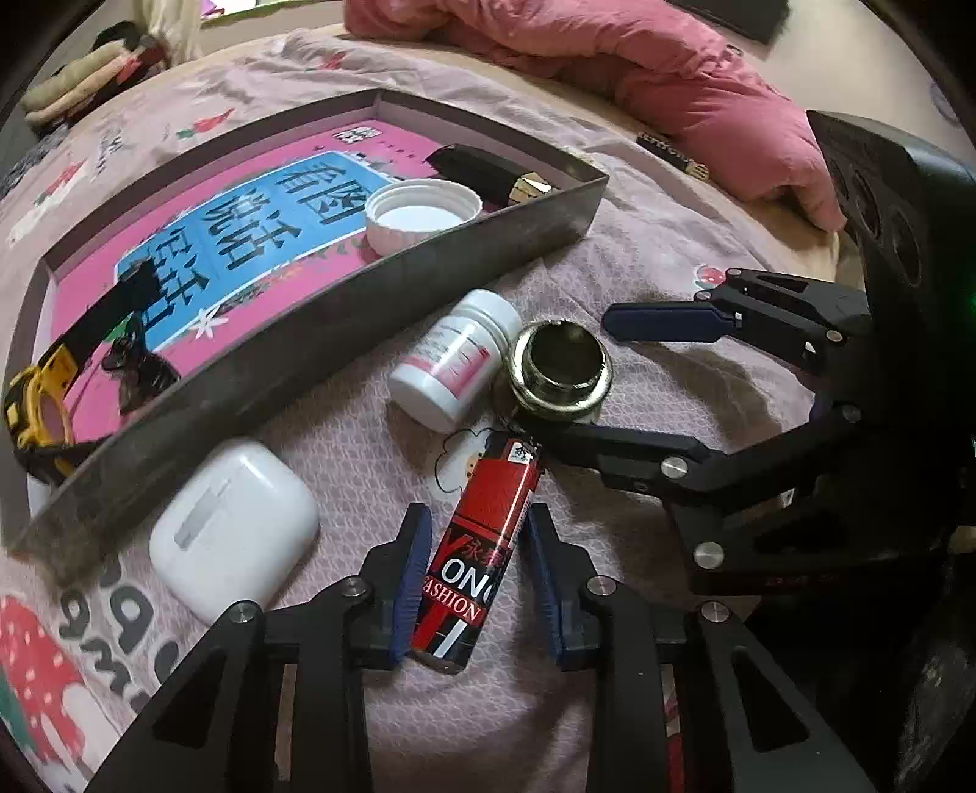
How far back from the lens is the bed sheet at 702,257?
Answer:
0.218 metres
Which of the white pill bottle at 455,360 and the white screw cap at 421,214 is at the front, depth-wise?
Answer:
The white pill bottle
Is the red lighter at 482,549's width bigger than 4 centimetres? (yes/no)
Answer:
No
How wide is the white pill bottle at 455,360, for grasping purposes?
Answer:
0.026 metres
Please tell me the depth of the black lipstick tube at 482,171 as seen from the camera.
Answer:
0.163 metres
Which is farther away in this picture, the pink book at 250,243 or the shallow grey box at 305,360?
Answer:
The pink book
